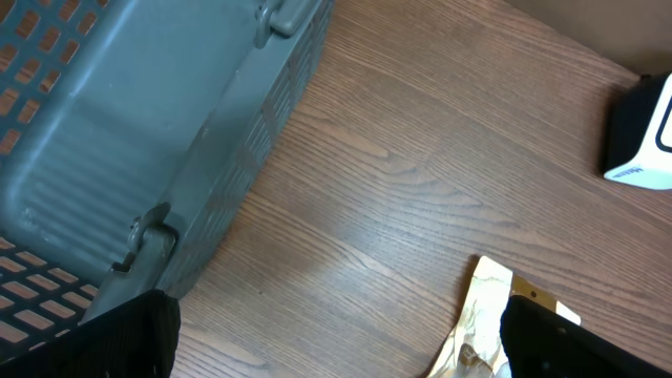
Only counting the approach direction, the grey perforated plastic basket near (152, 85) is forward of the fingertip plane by 34.2 centimetres.
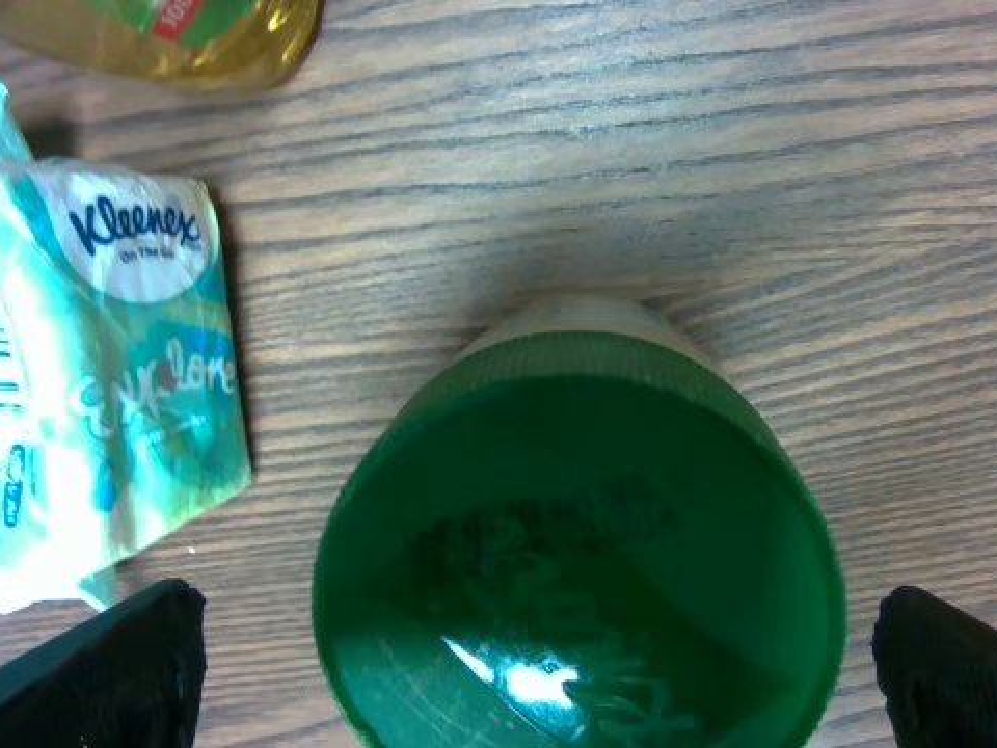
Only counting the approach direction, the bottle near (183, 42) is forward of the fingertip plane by 5.8 centimetres.
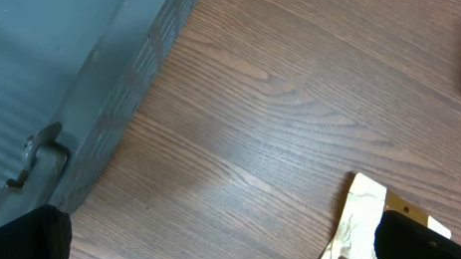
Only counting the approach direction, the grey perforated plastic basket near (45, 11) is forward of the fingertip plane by 34.3 centimetres.
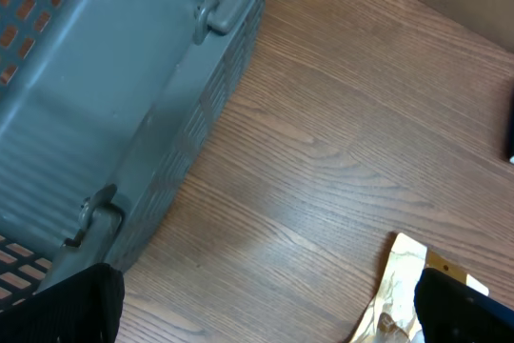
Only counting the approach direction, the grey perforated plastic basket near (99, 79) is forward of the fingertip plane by 34.2 centimetres.
